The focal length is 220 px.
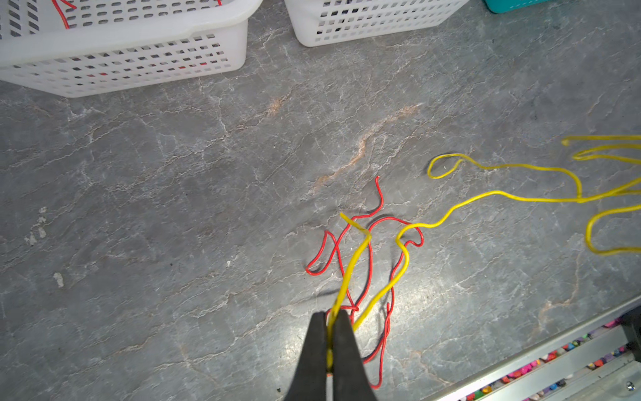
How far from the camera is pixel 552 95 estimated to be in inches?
12.27

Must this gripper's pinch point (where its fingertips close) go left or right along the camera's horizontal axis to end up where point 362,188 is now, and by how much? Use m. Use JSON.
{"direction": "right", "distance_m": 0.045}

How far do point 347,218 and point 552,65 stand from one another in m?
0.359

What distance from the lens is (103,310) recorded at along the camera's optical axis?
22.2 cm

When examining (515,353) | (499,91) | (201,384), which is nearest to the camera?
(201,384)

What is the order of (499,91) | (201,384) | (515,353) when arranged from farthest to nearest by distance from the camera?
(499,91) > (515,353) > (201,384)

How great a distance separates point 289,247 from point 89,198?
212 millimetres

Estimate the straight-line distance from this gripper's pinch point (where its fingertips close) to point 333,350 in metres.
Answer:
0.021

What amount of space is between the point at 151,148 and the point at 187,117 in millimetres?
49

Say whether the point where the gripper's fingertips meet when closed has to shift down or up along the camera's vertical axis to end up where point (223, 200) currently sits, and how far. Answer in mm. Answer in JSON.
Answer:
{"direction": "up", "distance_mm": 47}

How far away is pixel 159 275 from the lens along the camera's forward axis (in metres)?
0.232

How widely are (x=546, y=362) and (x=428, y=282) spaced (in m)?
0.170

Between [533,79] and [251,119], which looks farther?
[533,79]

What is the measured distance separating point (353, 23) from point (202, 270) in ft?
0.953

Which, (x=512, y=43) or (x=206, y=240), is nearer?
(x=206, y=240)

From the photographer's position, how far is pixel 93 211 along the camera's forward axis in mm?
233

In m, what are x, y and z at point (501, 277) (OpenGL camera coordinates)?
(0.212, -0.090, -0.270)

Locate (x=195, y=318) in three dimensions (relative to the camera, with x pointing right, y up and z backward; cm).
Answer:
(-13.2, -11.6, -23.0)

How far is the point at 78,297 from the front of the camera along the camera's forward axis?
222mm

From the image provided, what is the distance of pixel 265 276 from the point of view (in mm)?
242

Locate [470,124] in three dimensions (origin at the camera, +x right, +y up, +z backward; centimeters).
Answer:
(18.8, 8.8, -29.2)

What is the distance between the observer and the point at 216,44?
20.7 cm

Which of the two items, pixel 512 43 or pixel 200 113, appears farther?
pixel 512 43

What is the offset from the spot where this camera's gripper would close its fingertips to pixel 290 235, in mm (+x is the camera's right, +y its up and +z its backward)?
(-37, 11, -156)

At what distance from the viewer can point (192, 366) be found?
225 mm

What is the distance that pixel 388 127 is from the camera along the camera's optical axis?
0.279 metres

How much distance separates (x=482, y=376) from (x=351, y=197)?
0.793 ft
